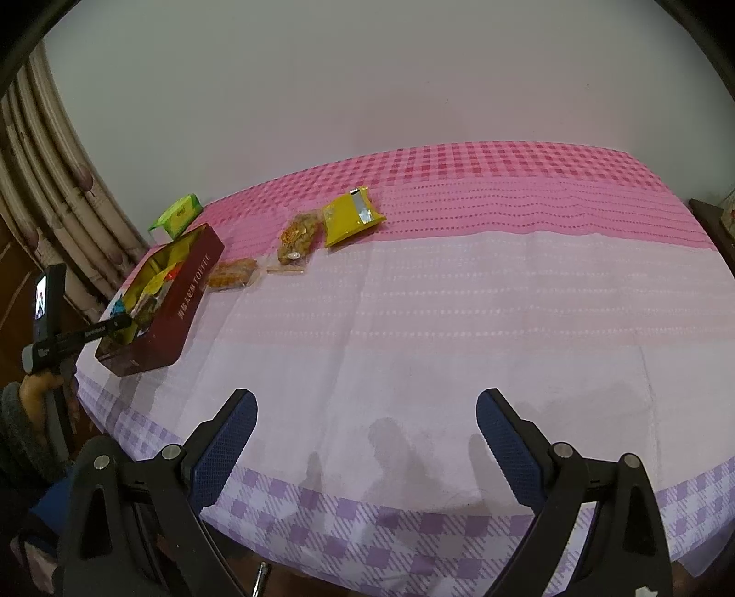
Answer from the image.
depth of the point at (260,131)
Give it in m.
0.488 m
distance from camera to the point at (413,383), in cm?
18.5 cm
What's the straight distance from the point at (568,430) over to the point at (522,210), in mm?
234 mm
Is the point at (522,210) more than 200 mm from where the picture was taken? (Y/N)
Y
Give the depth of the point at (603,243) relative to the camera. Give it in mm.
204 mm
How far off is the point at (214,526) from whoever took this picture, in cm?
14.5 cm
